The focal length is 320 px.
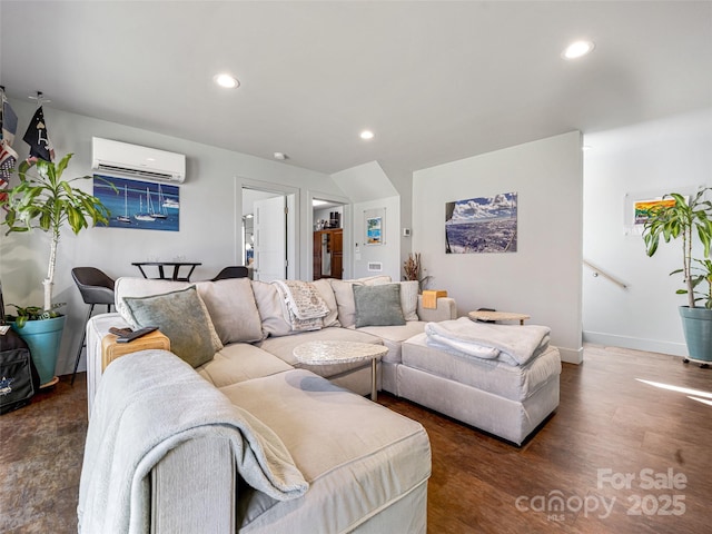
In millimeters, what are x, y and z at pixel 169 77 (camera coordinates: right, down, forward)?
(-1400, -1425, 2400)

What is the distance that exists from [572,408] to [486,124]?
2.62 meters

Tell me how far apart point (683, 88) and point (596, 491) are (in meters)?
3.06

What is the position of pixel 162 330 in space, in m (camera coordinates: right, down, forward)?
(-0.99, 0.33, 1.64)

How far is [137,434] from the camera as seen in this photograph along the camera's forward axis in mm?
677

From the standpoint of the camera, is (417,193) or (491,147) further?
(417,193)

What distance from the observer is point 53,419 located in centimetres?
211

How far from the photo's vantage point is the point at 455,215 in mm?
4414

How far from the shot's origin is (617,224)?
4.15 meters

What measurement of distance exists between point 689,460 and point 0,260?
509cm

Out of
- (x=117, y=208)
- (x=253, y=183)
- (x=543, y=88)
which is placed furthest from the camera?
(x=253, y=183)

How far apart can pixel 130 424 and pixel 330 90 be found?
260 cm

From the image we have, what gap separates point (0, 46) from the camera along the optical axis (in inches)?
81.3

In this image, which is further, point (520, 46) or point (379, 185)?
point (379, 185)

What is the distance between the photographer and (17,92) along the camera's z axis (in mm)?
2672

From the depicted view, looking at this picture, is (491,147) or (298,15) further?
(491,147)

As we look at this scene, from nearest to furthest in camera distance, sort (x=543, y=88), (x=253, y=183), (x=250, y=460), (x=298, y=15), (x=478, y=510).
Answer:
(x=250, y=460)
(x=478, y=510)
(x=298, y=15)
(x=543, y=88)
(x=253, y=183)

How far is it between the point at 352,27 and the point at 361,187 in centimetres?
321

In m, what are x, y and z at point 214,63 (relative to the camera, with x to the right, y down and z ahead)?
(-0.99, -1.41, 2.23)

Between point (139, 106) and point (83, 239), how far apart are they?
1405 millimetres

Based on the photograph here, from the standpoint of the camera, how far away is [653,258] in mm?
3898

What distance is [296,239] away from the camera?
476cm

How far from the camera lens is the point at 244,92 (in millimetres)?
2637
